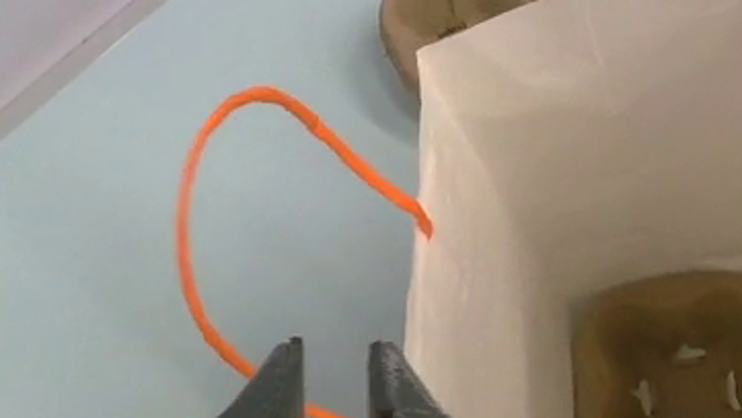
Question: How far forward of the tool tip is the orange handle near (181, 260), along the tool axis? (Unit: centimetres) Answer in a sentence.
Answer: The along-axis distance from the fingertips to the orange handle near (181, 260) works out to 24.7cm.

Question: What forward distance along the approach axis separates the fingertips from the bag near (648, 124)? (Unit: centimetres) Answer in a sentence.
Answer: In the gripper's forward direction, the gap from the tips to the bag measures 15.5cm.

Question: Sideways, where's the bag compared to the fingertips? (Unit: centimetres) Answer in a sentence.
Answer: Centering the tool tip on the bag calls for a sideways translation of 12.0cm to the right.

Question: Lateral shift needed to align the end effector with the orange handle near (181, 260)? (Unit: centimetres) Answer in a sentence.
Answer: Taken left-right from the claw, the orange handle near (181, 260) is located 9.9cm to the left.

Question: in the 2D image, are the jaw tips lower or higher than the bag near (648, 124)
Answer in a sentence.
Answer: In the 2D image, the jaw tips appear lower than the bag near (648, 124).

